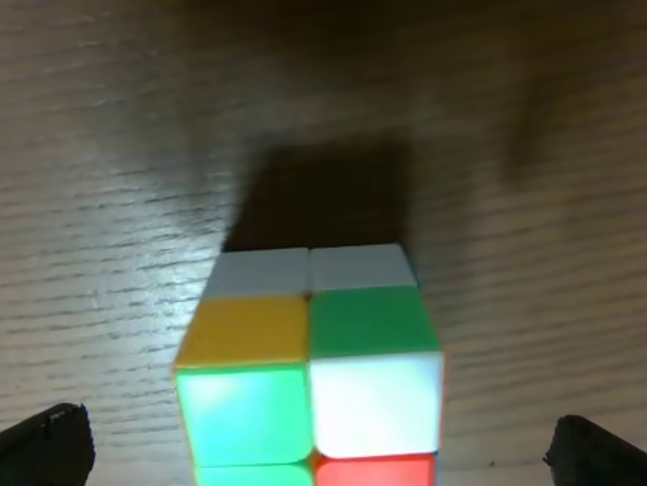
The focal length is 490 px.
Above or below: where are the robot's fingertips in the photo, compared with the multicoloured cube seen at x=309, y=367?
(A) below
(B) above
A
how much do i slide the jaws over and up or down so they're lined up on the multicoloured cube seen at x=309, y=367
left 0.001m, then up 0.018m
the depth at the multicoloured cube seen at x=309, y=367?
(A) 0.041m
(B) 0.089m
B
